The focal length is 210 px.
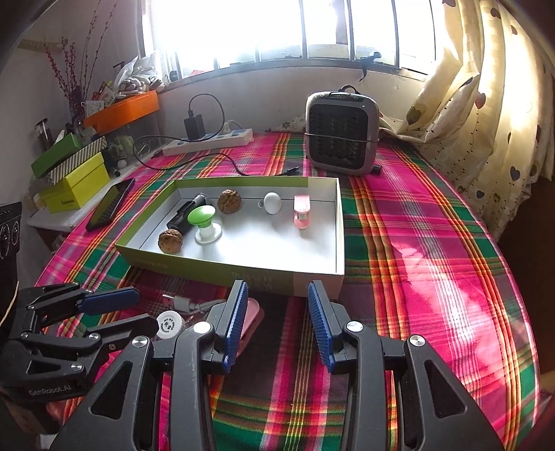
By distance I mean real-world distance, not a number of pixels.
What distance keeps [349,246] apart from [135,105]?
673 mm

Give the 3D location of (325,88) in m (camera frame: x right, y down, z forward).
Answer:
(0.140, -0.407, 0.492)

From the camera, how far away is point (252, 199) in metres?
0.289

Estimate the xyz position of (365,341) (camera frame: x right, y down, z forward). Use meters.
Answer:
(0.033, 0.040, 0.067)

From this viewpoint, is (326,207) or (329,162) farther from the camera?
(329,162)

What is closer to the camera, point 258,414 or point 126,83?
point 258,414

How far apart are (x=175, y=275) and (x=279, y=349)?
126mm

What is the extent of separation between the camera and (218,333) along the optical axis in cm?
7.4

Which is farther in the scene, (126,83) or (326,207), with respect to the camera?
(126,83)

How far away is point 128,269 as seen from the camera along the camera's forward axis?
213 millimetres

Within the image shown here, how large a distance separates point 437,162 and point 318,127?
541 millimetres

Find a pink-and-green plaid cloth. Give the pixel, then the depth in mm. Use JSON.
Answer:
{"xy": [433, 249], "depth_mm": 193}

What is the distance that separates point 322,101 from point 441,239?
0.828 feet

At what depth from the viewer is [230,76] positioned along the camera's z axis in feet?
1.674

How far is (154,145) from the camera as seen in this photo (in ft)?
2.029

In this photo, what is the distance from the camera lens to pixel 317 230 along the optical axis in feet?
0.761

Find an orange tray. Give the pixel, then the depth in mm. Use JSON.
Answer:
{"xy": [121, 109], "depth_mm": 418}

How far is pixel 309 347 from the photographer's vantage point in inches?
5.55

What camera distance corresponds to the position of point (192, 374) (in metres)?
0.053
